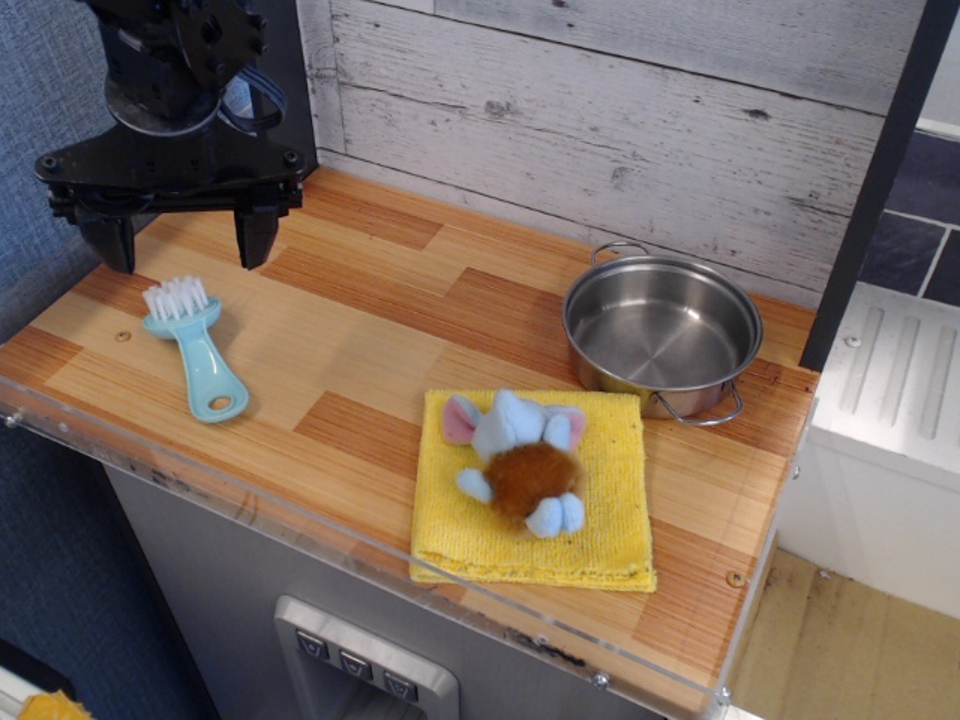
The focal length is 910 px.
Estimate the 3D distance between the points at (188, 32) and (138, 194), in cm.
11.5
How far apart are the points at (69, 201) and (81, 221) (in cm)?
1.0
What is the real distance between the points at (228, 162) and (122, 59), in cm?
7.3
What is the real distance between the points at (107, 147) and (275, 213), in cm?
7.0
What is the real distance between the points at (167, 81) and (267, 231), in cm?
10.2
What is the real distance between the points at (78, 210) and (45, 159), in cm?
2.3
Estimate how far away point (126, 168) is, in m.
0.36
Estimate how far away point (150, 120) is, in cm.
32.1
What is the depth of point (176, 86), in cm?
30.8
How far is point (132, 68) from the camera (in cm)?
30.7
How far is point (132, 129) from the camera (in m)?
0.32
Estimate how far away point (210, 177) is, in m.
0.36
